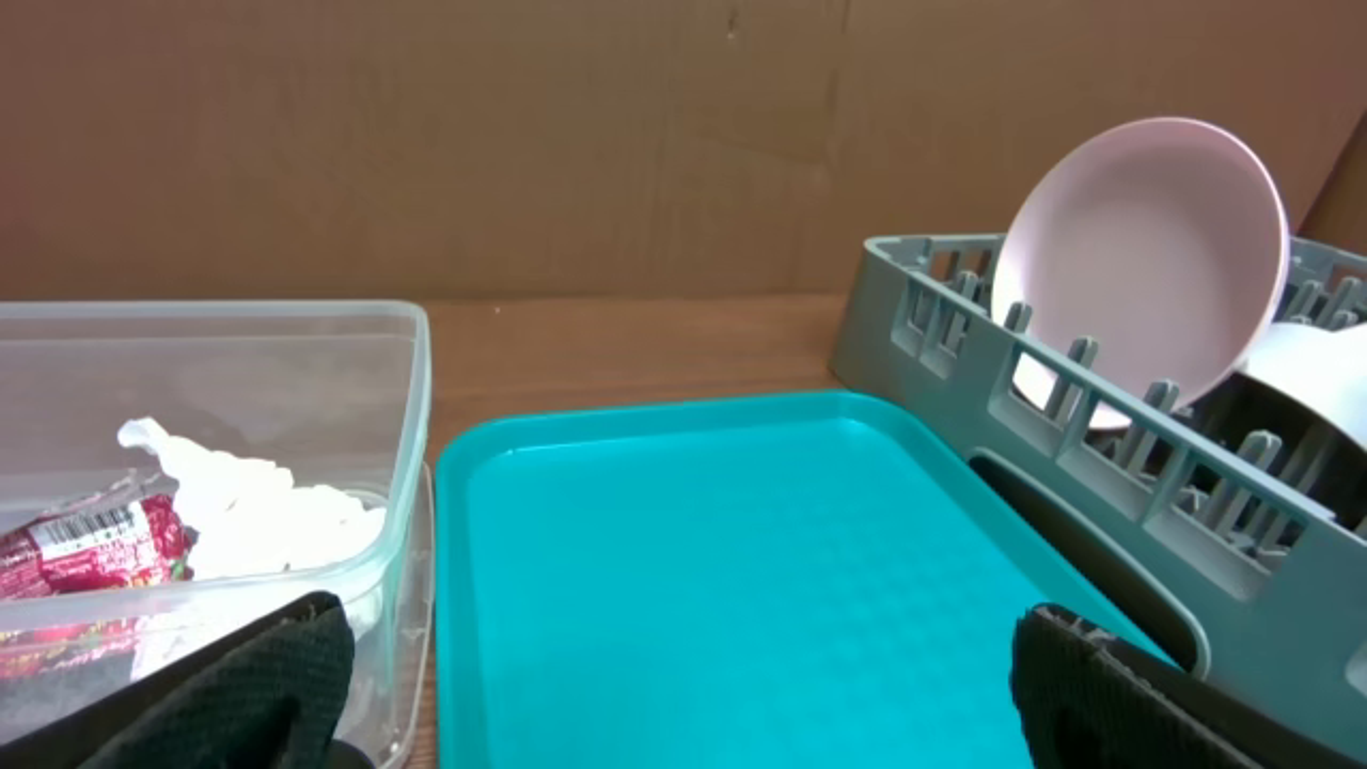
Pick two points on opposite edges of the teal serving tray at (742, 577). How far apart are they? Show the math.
Real span ≈ 30.8 cm
Edge pixels: (438, 581), (1086, 581)
Span in pixels = 1086 − 438 = 648 px
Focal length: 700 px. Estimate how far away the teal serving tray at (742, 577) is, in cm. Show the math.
Depth = focal length × real span / span in pixels = 700 × 30.8 / 648 = 33.3 cm
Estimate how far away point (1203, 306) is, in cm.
37.6
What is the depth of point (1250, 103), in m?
0.71
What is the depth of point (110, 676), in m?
0.18
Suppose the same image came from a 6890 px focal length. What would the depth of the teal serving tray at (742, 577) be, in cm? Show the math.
Depth = focal length × real span / span in pixels = 6890 × 30.8 / 648 = 327.5 cm
